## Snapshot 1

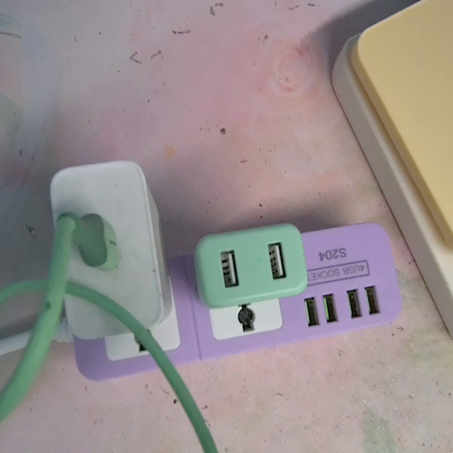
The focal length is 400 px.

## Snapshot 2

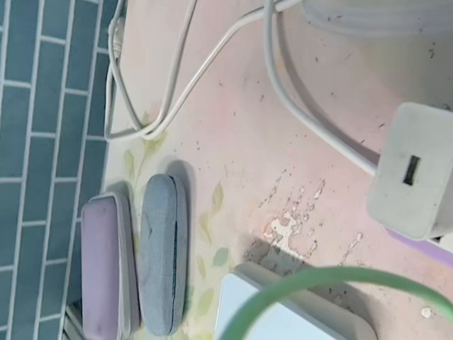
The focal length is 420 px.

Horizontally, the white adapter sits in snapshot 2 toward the right.
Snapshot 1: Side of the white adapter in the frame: left.
